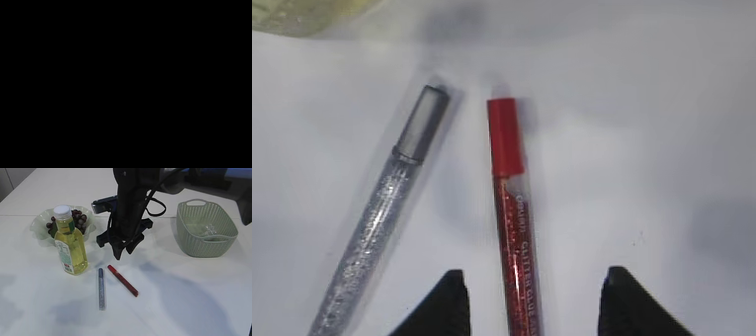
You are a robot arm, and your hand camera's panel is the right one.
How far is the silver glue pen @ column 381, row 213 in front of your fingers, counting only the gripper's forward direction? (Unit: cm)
8.3 cm forward.
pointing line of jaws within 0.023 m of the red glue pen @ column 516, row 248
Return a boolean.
False
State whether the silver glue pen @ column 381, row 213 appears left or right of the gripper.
The silver glue pen @ column 381, row 213? left.
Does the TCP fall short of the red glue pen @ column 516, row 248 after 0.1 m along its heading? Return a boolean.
False
